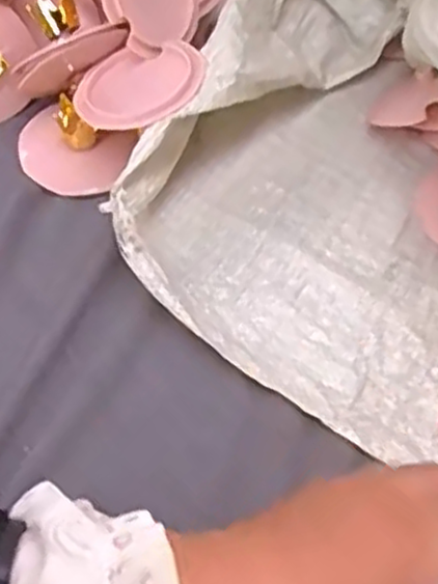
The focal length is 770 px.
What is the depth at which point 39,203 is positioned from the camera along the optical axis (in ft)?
1.51

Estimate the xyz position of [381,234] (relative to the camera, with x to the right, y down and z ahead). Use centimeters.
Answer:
(9.3, -3.3, 44.8)

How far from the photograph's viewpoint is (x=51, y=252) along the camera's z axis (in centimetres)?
43.7

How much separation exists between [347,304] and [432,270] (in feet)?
0.18

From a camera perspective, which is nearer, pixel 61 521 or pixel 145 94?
pixel 61 521

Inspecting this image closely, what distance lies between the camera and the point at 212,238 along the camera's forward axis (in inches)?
17.57

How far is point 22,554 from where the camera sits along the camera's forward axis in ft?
0.91

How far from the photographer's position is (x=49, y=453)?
0.38 metres

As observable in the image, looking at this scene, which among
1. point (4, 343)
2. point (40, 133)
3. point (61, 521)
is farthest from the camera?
point (40, 133)

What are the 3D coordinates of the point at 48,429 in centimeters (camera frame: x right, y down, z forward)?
(-8.6, 6.9, 38.5)

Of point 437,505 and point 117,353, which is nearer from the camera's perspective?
point 437,505

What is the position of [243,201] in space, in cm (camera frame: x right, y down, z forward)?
(1.4, -5.4, 46.0)

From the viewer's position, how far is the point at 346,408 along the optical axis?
39.4cm

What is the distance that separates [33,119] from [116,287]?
151 millimetres

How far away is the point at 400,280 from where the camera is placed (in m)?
0.43

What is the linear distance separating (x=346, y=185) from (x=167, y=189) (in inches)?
4.24

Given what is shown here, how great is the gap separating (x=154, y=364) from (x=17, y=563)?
0.15m

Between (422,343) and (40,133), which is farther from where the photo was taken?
(40,133)

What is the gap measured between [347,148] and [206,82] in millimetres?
111

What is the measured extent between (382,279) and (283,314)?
5.8cm

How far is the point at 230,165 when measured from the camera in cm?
47.5

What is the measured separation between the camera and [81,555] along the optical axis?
27.0 centimetres

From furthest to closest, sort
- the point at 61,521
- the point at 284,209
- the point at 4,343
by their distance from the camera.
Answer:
1. the point at 284,209
2. the point at 4,343
3. the point at 61,521
